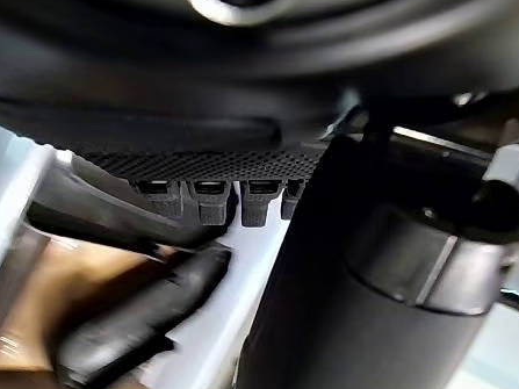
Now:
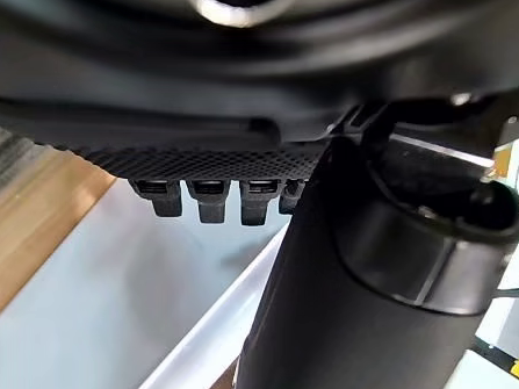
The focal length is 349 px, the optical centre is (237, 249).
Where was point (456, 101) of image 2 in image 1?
on the gripper
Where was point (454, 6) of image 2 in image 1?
on the gripper
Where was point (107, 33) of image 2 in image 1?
on the gripper
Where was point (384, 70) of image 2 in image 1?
on the gripper
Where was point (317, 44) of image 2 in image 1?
on the gripper
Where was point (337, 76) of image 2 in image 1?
on the gripper
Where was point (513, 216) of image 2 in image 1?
on the gripper
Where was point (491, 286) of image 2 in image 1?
on the gripper
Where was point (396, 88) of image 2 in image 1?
on the gripper
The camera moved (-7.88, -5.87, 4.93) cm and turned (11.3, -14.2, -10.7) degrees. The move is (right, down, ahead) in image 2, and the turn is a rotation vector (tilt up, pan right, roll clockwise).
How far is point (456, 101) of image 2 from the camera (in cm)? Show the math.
Match in image 1: it moves with the camera, so can't triangulate
Depth ~ 5.3 cm
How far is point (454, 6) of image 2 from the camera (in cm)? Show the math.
Match in image 1: it moves with the camera, so can't triangulate
Depth ~ 4.1 cm
